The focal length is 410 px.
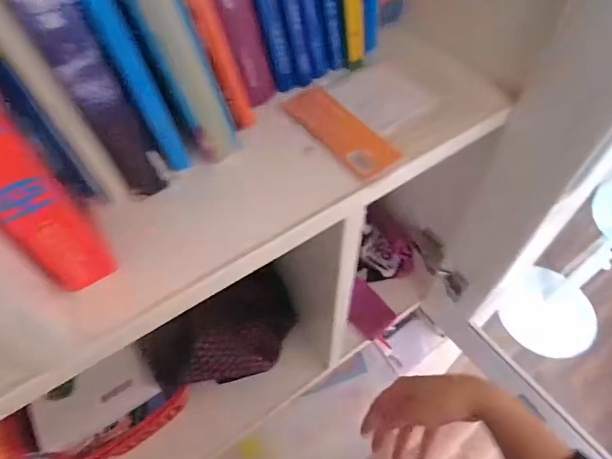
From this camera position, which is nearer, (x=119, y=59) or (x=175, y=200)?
(x=119, y=59)

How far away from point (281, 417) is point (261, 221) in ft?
1.504

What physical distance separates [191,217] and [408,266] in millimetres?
410

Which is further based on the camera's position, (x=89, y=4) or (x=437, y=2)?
(x=437, y=2)

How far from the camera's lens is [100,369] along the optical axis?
1.452ft

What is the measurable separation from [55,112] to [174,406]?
1.265 ft

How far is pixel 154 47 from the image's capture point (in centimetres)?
22.1

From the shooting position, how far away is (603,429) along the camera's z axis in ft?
5.666

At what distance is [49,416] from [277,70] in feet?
1.273

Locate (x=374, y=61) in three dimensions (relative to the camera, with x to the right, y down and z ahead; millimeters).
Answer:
(64, -157, 376)

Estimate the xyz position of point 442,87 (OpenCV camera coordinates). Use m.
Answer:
(0.118, -0.122, 0.346)

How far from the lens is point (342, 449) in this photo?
658 millimetres

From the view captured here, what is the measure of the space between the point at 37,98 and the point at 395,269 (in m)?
0.530

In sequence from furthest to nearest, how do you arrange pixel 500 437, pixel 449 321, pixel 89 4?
pixel 449 321, pixel 500 437, pixel 89 4

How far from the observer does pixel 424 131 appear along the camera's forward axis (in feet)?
1.045

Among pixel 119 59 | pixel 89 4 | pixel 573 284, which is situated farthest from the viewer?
pixel 573 284

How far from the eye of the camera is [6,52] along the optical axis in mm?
185

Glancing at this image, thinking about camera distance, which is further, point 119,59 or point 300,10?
point 300,10

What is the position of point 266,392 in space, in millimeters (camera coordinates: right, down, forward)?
(-64, 266, 697)

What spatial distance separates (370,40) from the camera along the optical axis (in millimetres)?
372

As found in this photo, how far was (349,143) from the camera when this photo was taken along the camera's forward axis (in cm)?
29.9

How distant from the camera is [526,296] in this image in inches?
69.45

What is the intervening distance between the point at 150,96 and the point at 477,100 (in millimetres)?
248
